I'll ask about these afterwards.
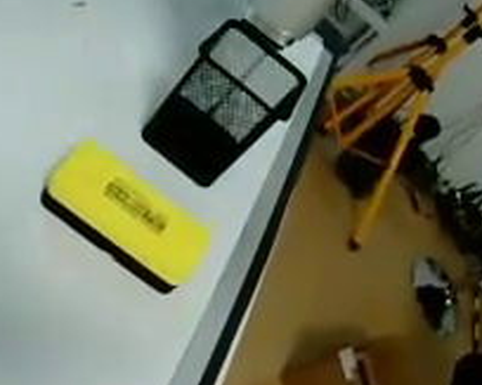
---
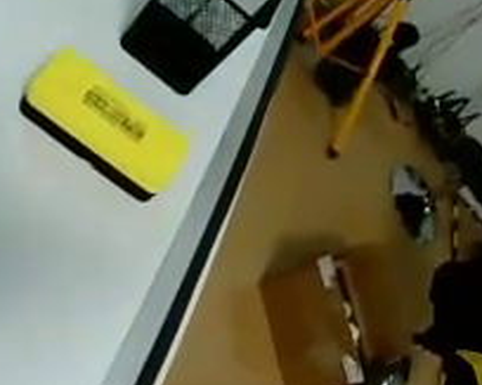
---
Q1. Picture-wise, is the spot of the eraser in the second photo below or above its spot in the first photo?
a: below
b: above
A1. b

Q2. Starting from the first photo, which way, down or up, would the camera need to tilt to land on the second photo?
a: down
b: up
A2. a

